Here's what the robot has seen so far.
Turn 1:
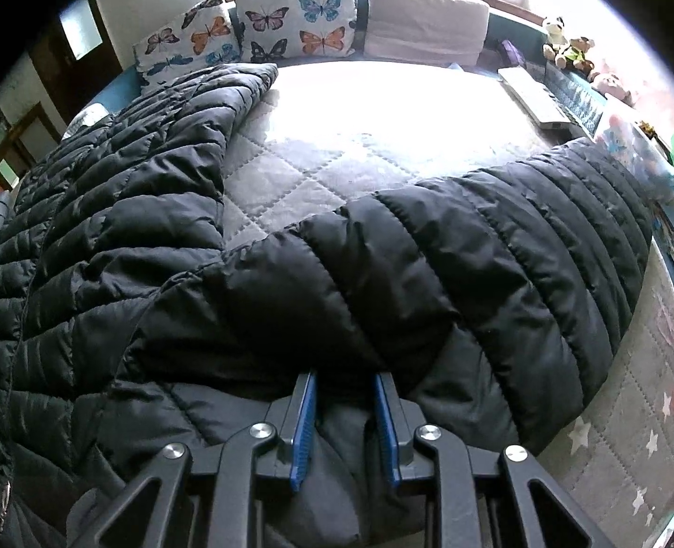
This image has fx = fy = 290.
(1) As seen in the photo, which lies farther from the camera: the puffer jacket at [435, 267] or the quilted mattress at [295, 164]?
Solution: quilted mattress
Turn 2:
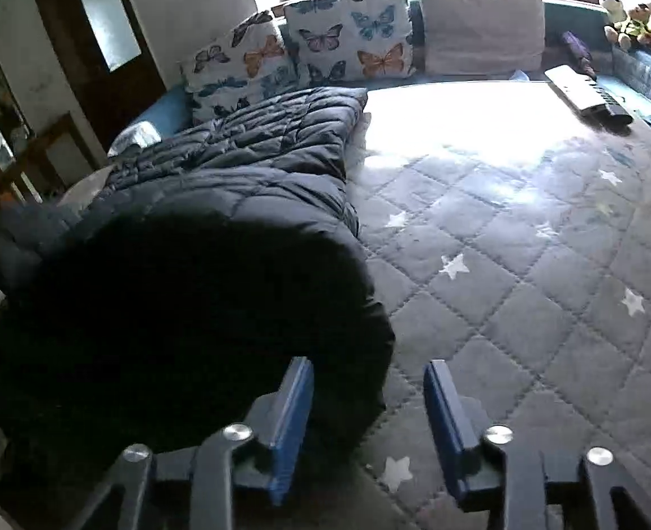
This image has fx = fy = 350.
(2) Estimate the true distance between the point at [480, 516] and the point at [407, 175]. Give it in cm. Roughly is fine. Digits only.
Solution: 27
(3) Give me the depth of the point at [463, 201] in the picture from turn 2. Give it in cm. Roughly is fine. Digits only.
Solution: 26
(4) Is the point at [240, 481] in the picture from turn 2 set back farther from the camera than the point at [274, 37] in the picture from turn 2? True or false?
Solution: False.
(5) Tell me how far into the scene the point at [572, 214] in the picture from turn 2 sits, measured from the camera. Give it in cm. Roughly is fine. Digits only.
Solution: 21
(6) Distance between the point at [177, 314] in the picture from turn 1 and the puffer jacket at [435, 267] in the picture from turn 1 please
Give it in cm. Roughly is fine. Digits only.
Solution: 10
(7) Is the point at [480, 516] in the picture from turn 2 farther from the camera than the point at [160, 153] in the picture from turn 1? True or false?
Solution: False.
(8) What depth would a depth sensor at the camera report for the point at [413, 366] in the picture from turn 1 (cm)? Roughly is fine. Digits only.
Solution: 10
